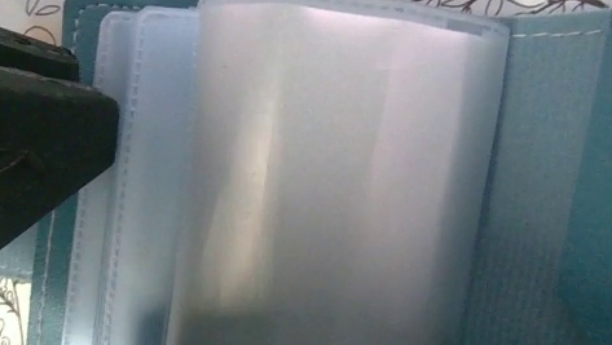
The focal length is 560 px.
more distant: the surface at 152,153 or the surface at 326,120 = The surface at 152,153.
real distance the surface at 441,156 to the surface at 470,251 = 0.02 m.
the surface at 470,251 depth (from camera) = 0.09 m.
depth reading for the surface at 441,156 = 0.08 m.
